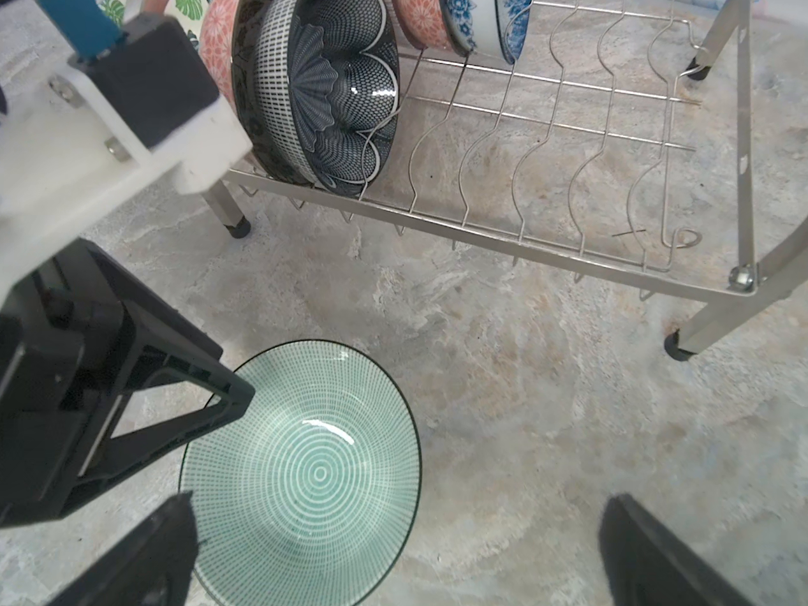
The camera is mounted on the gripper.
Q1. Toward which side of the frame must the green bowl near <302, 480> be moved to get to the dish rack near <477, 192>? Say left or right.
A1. right

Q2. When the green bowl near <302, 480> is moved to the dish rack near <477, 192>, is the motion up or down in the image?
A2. up

